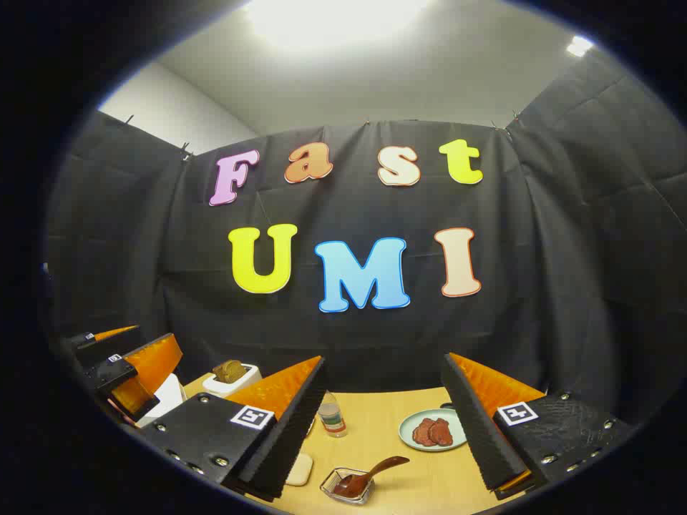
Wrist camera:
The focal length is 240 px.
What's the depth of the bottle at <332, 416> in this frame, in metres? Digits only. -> 0.437
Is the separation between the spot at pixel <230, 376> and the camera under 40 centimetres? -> No.
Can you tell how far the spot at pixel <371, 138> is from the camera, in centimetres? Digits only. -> 94.4
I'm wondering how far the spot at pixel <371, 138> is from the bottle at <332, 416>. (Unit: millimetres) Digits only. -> 1194
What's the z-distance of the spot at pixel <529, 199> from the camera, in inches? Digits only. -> 28.5
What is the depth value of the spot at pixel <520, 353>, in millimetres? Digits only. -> 638
